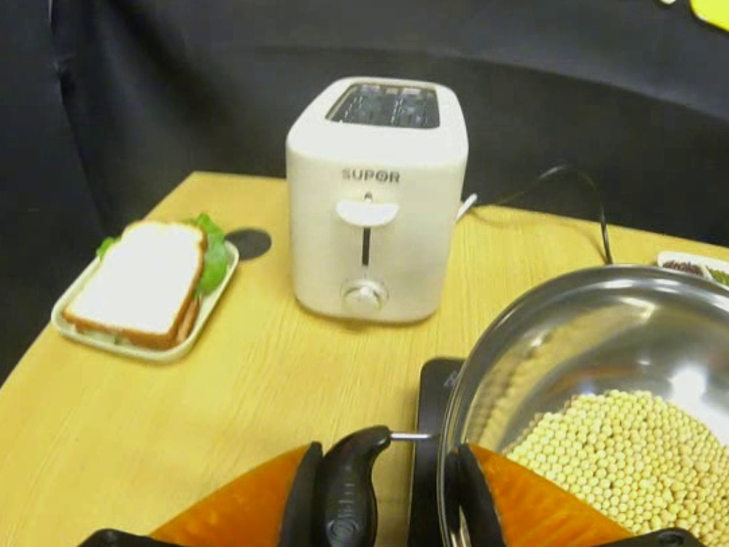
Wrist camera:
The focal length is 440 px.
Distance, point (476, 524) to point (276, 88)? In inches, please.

22.0 inches

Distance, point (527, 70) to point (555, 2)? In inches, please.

4.6 inches

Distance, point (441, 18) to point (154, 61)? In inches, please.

15.2 inches

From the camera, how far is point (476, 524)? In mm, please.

92 millimeters

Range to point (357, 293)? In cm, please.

29.7 centimeters

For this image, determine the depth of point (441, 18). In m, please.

0.432 meters

